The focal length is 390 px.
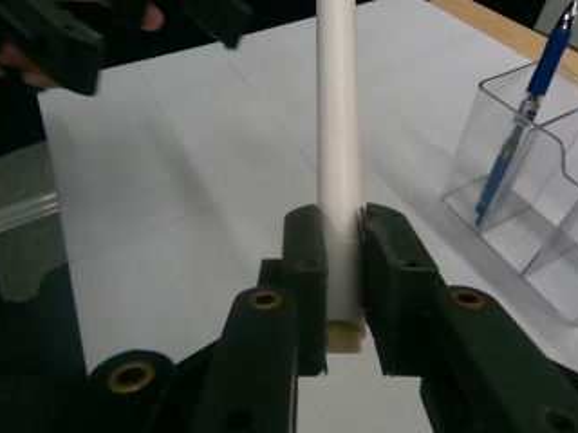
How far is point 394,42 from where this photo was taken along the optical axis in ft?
1.530

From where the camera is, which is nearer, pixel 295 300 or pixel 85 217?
pixel 295 300

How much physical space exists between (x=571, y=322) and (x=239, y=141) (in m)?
0.289

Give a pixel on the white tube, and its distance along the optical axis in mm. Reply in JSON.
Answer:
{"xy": [338, 116], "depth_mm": 94}

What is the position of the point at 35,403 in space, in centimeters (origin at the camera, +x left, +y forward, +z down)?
(15.7, 24.9, 11.6)

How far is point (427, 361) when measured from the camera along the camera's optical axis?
0.236 feet

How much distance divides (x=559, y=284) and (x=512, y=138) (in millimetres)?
94

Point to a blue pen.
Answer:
[524,112]

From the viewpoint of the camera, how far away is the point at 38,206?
48.02 inches

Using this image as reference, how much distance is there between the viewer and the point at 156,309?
25.9 cm

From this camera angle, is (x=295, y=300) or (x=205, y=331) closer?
(x=295, y=300)

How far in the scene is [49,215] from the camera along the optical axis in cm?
119.9

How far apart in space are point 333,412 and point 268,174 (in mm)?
192

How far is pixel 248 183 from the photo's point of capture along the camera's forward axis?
1.075 ft

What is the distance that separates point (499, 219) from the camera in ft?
0.837

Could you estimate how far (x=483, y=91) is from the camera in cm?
22.4

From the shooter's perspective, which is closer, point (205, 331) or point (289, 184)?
point (205, 331)

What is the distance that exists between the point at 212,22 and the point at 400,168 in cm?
18.8

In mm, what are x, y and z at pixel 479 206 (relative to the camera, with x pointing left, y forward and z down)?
(-133, 268, -7)
